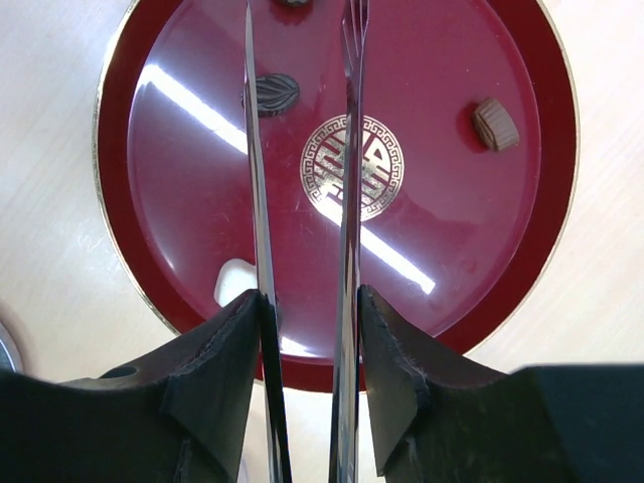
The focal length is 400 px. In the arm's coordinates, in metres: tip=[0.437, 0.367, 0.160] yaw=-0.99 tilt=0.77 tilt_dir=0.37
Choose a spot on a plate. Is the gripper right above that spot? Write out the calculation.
Plate: pixel (453, 231)
Spot straight below the gripper: (280, 252)
Offset right in the picture: about 0.123 m
Offset up in the picture: about 0.010 m
Picture right, in the arm's axes = (cos(yaw), sin(yaw)) = (cos(-0.99), sin(-0.99)) = (0.549, -0.836)
Picture up, in the arm's axes = (-sin(yaw), cos(yaw)) = (0.836, 0.549)
Move = offset right * picture right + offset up * picture up = 0.123 * (0.549, -0.836) + 0.010 * (0.836, 0.549) = (0.076, -0.097) m
Target = tip + move = (0.437, 0.367) + (0.076, -0.097) = (0.513, 0.270) m
Distance to move = sqrt(0.076^2 + (-0.097)^2) = 0.123 m
Lined up (within 0.02 m)? 0.123 >= 0.02, so no
